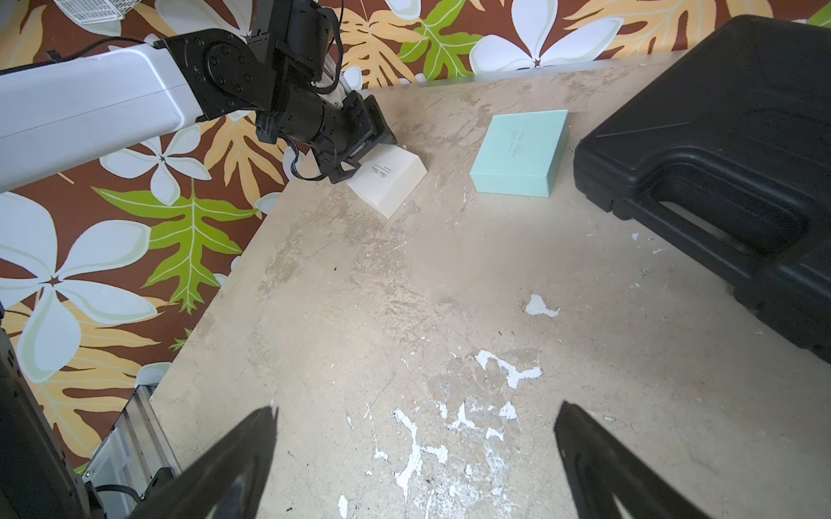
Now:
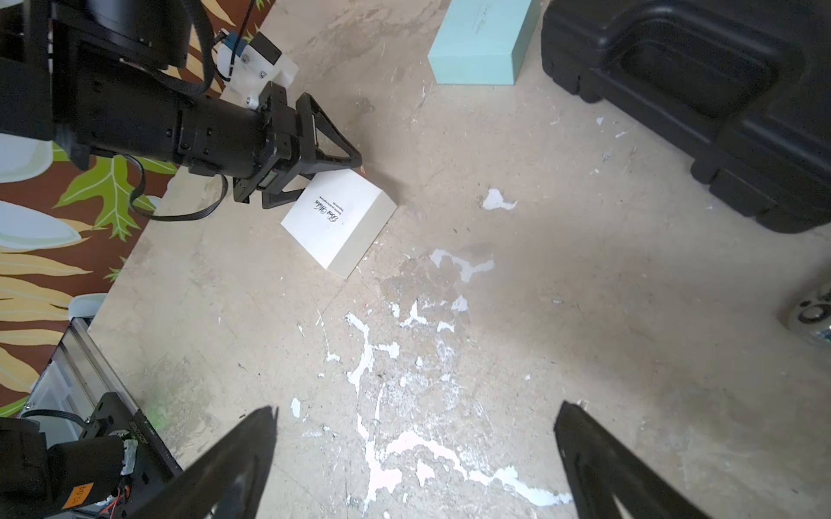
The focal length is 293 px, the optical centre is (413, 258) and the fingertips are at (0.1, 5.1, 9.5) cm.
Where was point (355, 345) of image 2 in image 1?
[403, 444]
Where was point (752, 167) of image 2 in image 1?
[797, 308]
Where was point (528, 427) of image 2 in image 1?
out of view
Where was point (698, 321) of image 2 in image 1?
[766, 457]
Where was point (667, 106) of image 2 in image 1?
[701, 239]
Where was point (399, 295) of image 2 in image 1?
[446, 394]
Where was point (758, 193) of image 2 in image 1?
[808, 331]
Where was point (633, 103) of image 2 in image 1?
[668, 232]
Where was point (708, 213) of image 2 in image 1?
[759, 338]
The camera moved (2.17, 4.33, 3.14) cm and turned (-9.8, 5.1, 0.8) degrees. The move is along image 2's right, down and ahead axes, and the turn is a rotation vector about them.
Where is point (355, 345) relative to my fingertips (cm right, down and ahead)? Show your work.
In image 1: (403, 444)
Lens distortion: small, but non-square pixels can throw off triangulation
Depth by eye ≈ 28.9 cm
Right of the camera ≈ -5.7 cm
Down from the camera ≈ 8.1 cm
From the fingertips = (right, down, depth) − fingertips = (-5.7, 8.1, 28.9) − (0.1, 5.1, 9.5) = (-5.8, 3.0, 19.4) cm
Is that point where the fingertips would close? no
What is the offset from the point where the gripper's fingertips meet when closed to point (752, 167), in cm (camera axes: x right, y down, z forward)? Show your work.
In image 1: (797, 308)
Lens distortion: small, but non-square pixels can throw off triangulation
Depth by eye ≈ 17.3 cm
Right of the camera ≈ 20.1 cm
Down from the camera ≈ -5.1 cm
From the fingertips = (right, down, depth) − fingertips = (20.1, -5.1, 17.3) − (0.1, 5.1, 9.5) = (20.0, -10.2, 7.8) cm
Is that point where the fingertips would close? no
